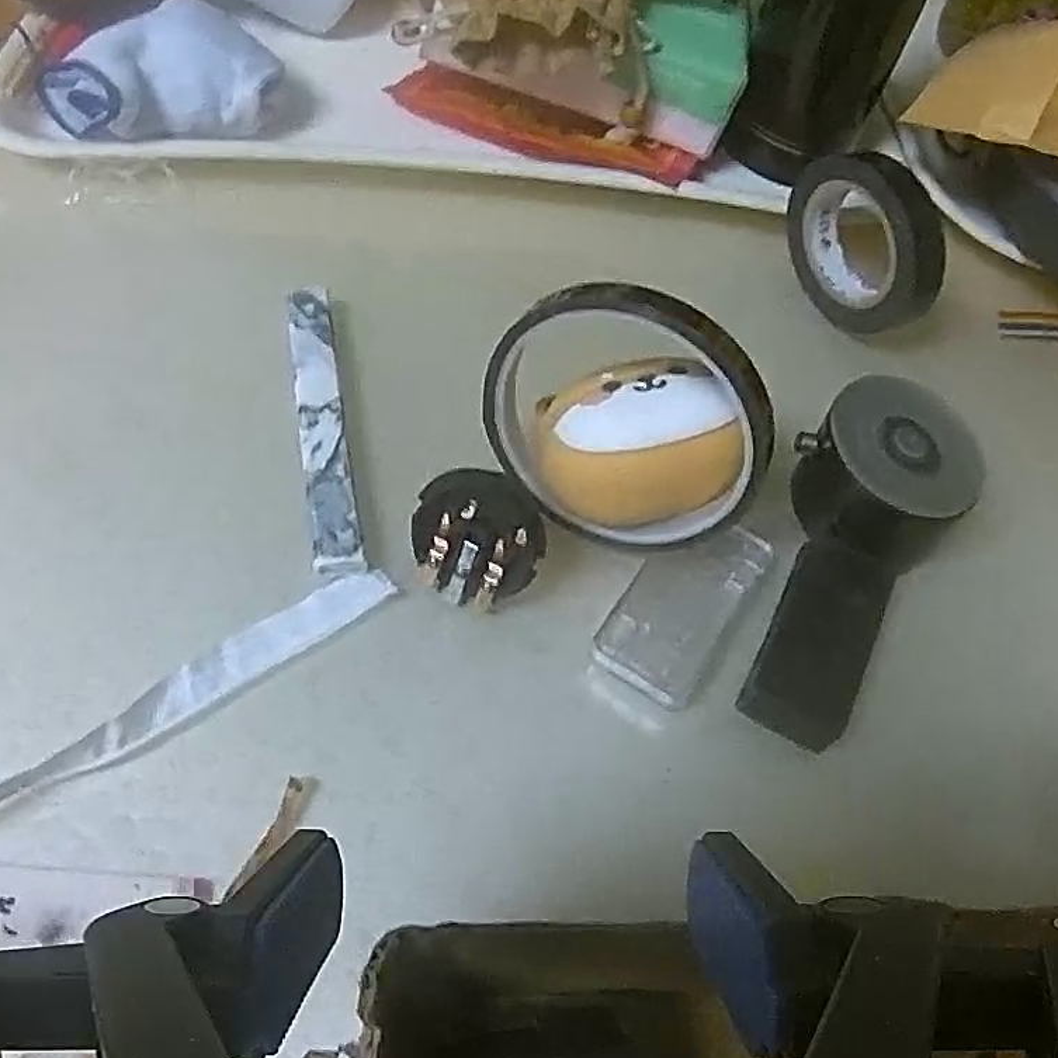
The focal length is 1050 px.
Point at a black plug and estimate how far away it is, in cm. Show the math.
Position in the image: (478, 537)
Opposite edges: (431, 480), (523, 590)
Span in the image = sqrt((523 - 431)**2 + (590 - 480)**2) = 143 px
Actual span ~ 4.2 cm
Depth = focal length * actual span / span in the image = 1050 * 4.2 / 143 = 30.8 cm
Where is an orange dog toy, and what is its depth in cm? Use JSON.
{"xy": [632, 443], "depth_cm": 29.9}
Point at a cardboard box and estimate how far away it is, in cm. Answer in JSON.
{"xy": [541, 1033], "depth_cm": 22.0}
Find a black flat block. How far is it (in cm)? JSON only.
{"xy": [815, 654], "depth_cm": 31.1}
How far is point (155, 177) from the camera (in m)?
0.39
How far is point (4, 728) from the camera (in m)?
0.28
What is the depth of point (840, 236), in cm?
40.4
